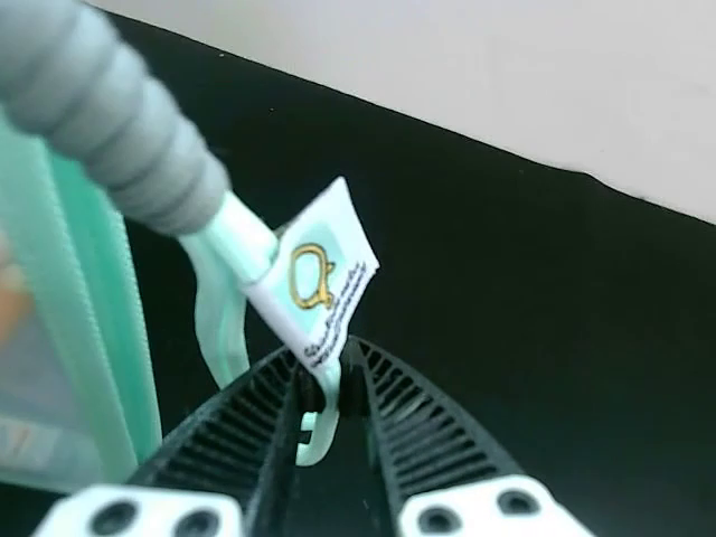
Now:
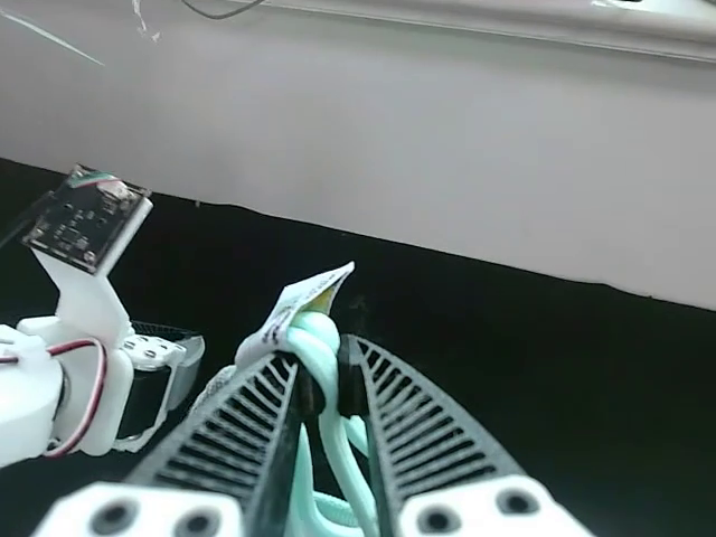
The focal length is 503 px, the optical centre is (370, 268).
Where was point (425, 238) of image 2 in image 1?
[354, 79]
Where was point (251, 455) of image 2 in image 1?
on the gripper
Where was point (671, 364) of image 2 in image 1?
[665, 289]
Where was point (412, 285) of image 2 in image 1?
[327, 144]
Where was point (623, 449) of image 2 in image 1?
[602, 400]
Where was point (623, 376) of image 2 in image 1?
[606, 299]
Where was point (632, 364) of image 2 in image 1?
[617, 284]
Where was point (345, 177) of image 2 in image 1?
out of view
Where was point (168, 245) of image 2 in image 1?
out of view
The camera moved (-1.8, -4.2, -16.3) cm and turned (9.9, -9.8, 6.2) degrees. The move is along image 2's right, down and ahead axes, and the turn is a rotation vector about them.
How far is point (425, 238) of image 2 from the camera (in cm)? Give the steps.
In image 1: (354, 79)
Lens distortion: small
Corrected for the turn = (354, 79) rotated by (-9.9, 9.8, -6.2) degrees = (424, 170)
Disparity in y = 170 - 238 = -68 px
Pixels from centre = 170 - 268 = -98 px
Depth = (focal length * move down - pixels from centre * move ahead) / disparity = (503 * (-4.2) - (-98) * (-16.3)) / (-68) = (-2112.6 - 1597.4) / (-68) = -3710 / (-68) = 54.6 cm
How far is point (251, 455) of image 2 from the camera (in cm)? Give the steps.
In image 1: it moves with the camera, so can't triangulate
Depth by eye ≈ 9.4 cm
